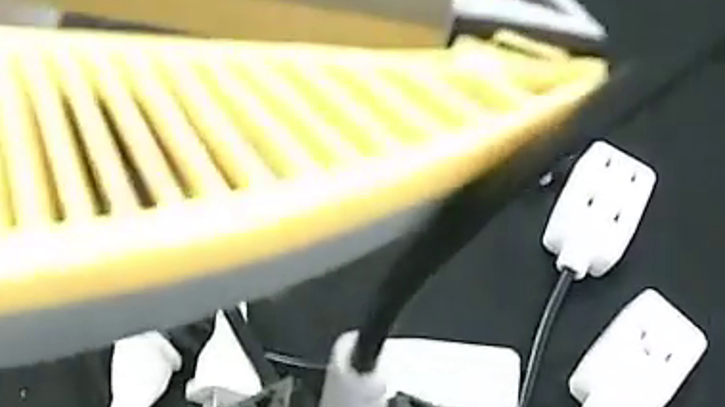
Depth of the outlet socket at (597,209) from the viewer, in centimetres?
It's 33.4cm away.
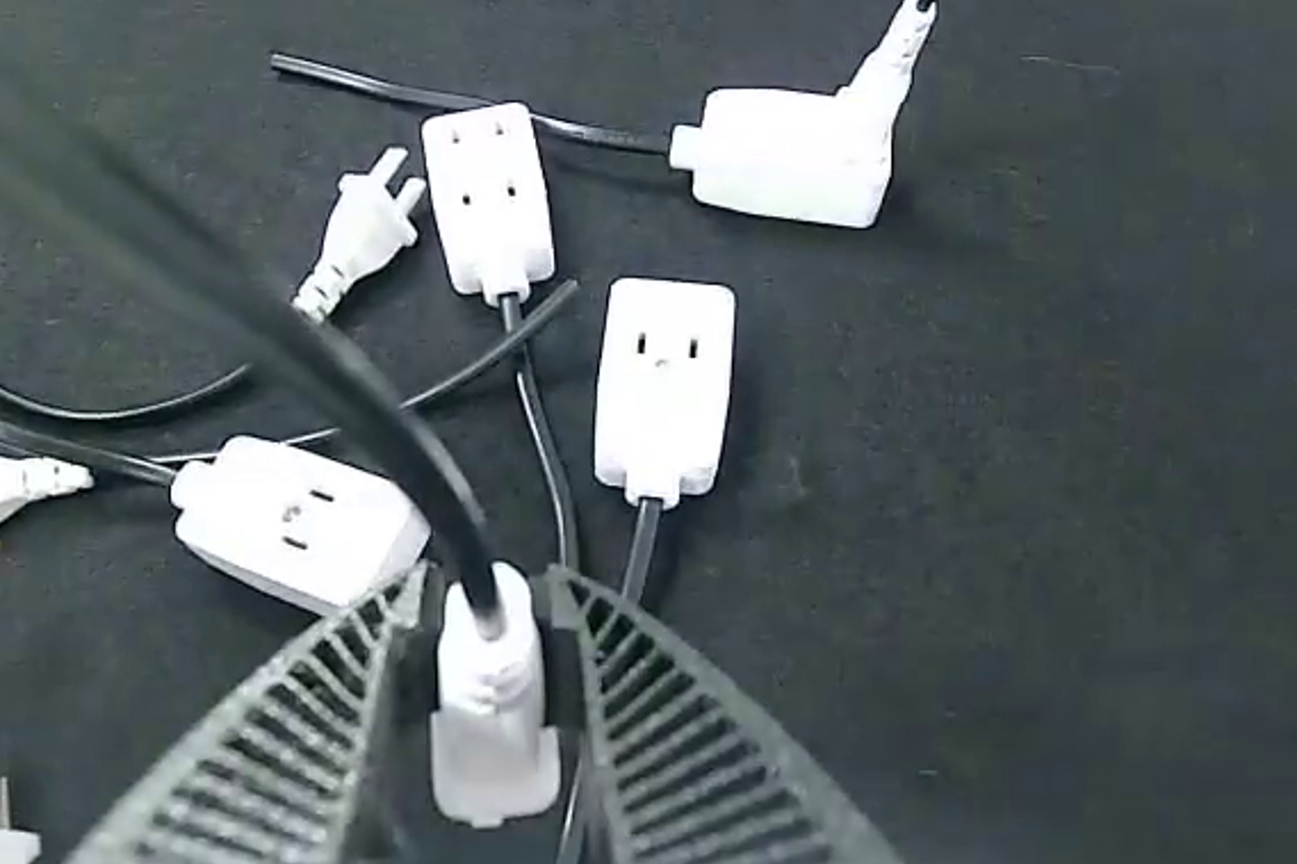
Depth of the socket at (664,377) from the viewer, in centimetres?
It's 23.4cm away.
